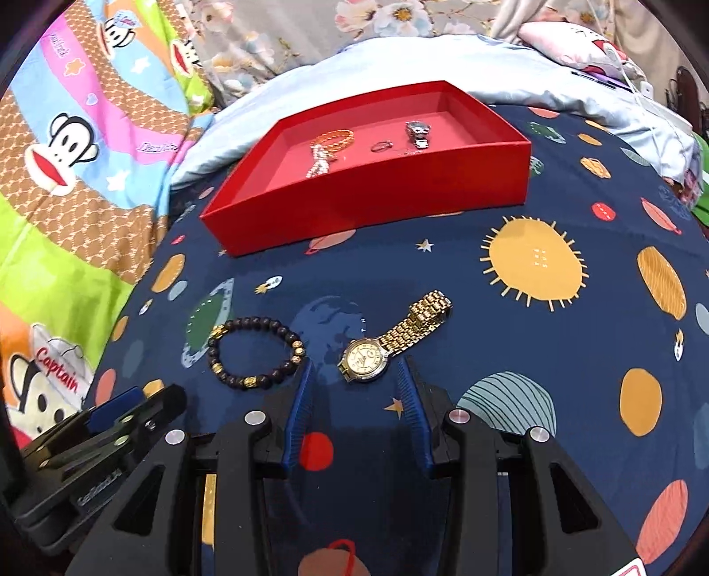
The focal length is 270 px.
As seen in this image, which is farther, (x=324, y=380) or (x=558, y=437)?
(x=324, y=380)

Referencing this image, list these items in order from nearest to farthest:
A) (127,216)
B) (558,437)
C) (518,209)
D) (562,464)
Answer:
(562,464) < (558,437) < (518,209) < (127,216)

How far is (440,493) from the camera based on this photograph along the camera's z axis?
3.49 inches

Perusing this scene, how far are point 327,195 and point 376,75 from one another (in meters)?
0.458

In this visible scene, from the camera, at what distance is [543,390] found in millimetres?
98

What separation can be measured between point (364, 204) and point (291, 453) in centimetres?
15.0

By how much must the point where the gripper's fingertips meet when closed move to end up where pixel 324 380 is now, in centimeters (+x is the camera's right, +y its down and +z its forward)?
(-1.7, 0.5, 0.7)

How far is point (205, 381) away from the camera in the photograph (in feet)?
0.511

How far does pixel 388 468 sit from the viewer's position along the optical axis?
10.2cm

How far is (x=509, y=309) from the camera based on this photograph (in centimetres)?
12.5

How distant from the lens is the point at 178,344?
183 millimetres

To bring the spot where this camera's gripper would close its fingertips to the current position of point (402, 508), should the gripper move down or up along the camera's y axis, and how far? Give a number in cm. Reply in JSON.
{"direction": "down", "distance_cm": 5.1}

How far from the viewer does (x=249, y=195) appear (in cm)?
24.9

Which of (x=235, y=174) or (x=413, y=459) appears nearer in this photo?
(x=413, y=459)

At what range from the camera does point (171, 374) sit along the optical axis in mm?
168

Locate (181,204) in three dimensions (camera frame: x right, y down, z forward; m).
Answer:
(-0.328, -0.177, 0.417)

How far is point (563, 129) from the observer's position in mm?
217

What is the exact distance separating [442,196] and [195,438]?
0.181 metres

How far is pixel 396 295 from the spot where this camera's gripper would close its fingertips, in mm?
49

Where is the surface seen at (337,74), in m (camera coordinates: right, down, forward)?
(-0.050, -0.607, 0.560)

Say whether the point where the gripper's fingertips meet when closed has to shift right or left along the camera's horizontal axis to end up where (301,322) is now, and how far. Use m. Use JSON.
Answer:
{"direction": "left", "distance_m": 0.033}

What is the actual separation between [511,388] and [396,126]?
0.321 m

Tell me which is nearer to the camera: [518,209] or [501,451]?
[501,451]

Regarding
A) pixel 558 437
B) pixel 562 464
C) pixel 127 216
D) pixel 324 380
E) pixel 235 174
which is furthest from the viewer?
pixel 127 216

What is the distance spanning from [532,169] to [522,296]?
0.137m

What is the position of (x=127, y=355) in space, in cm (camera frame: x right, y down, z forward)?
(-22.7, 5.7, 19.9)

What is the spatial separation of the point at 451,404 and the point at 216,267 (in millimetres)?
220
